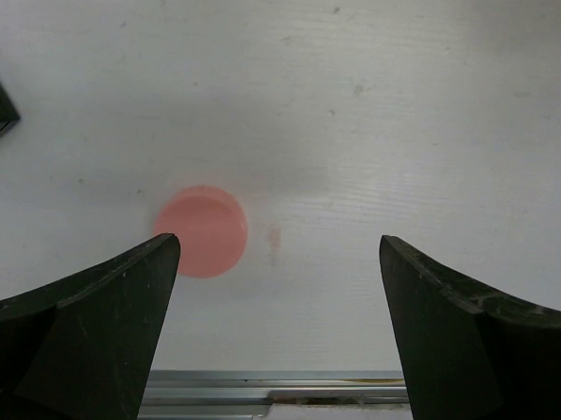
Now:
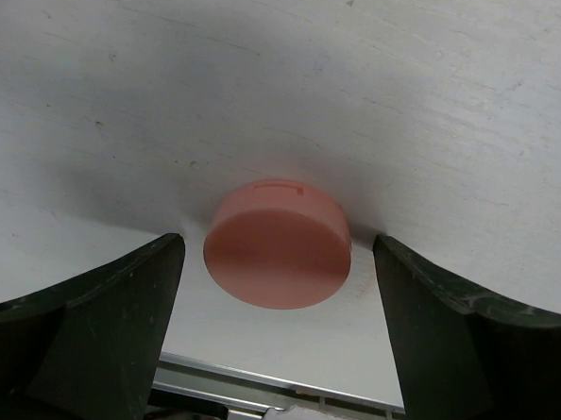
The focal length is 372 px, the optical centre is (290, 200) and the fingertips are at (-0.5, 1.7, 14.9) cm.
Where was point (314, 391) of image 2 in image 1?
[290, 393]
